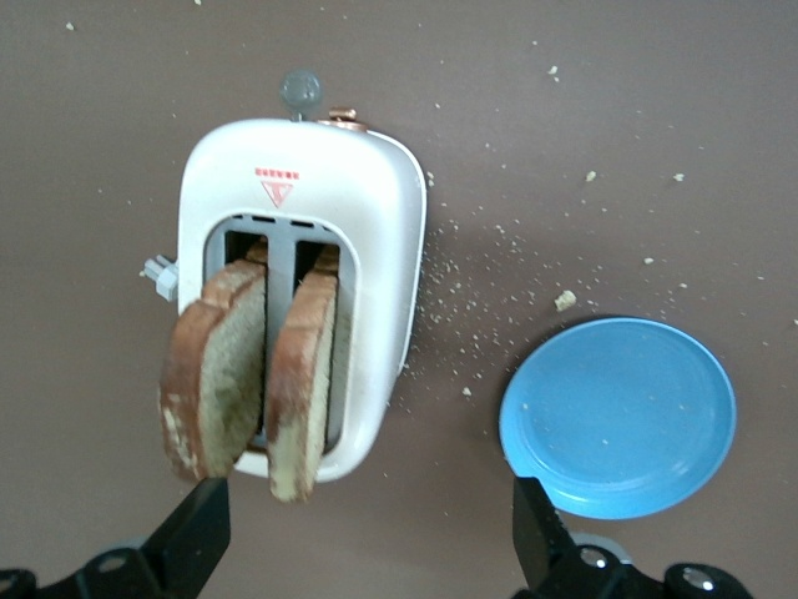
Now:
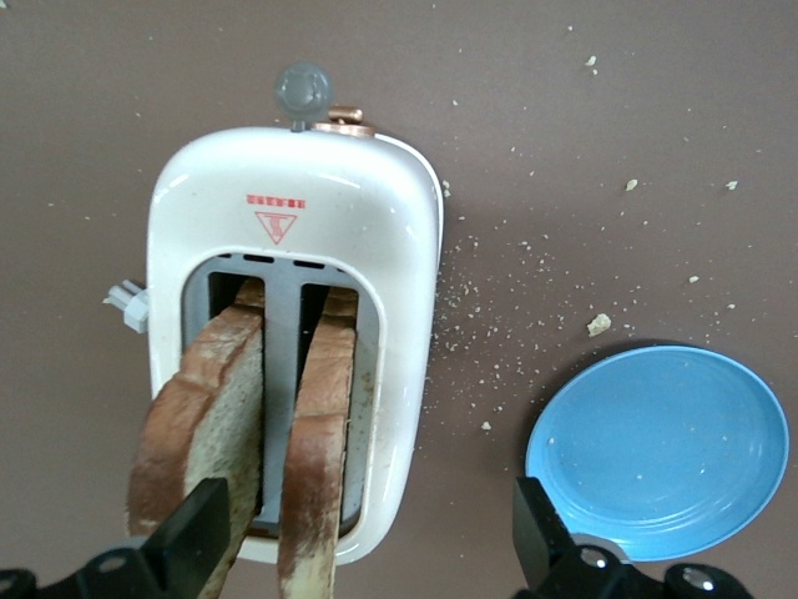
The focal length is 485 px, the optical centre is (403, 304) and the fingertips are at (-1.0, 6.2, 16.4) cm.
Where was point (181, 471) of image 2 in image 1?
[199, 361]
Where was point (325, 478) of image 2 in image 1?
[301, 366]
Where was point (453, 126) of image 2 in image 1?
[436, 126]
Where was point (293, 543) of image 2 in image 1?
[277, 414]
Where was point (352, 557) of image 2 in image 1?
[332, 475]
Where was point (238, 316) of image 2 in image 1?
[247, 265]
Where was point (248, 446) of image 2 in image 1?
[252, 369]
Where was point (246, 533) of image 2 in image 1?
[247, 446]
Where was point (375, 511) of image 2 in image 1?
[353, 434]
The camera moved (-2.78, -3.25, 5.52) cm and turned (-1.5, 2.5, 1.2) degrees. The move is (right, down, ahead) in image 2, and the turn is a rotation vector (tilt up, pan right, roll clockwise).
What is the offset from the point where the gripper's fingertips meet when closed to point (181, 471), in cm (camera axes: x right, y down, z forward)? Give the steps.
Same point in image 1: (199, 361)
Lens distortion: small
With the camera's turn undone = (199, 361) rotated by (1.5, -2.5, -1.2) degrees = (175, 354)
Parallax in y = 354 - 471 = -117 px
Pixels from centre = 354 - 304 = 50 px
Depth = (focal length * move down - pixels from centre * move ahead) / parallax = (485 * (-3.25) - 50 * 5.52) / (-117) = (-1576.25 - 276) / (-117) = -1852.25 / (-117) = 15.8 cm
Right of the camera = (x - centre x) * depth / focal length = (181 - 403) * 15.8 / 485 = -7.2 cm
Down from the camera = (y - centre y) * depth / focal length = (471 - 304) * 15.8 / 485 = 5.4 cm
From the fingertips = (right, down, depth) - fingertips = (-7.2, 5.4, 15.8) - (-1.0, 6.2, 16.4) = (-6.2, -0.8, -0.6) cm
Would closing now pinch that exact spot? no
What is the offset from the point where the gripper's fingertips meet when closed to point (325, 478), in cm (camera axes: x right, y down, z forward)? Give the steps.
Same point in image 1: (301, 366)
Lens distortion: small
With the camera's turn undone = (301, 366) rotated by (1.5, -2.5, -1.2) degrees = (280, 356)
Parallax in y = 356 - 478 = -122 px
Pixels from centre = 356 - 304 = 52 px
Depth = (focal length * move down - pixels from centre * move ahead) / parallax = (485 * (-3.25) - 52 * 5.52) / (-122) = (-1576.25 - 287.04) / (-122) = -1863.29 / (-122) = 15.3 cm
Right of the camera = (x - centre x) * depth / focal length = (325 - 403) * 15.3 / 485 = -2.5 cm
Down from the camera = (y - centre y) * depth / focal length = (478 - 304) * 15.3 / 485 = 5.5 cm
From the fingertips = (right, down, depth) - fingertips = (-2.5, 5.5, 15.3) - (-1.0, 6.2, 16.4) = (-1.5, -0.7, -1.1) cm
Would closing now pinch that exact spot? yes
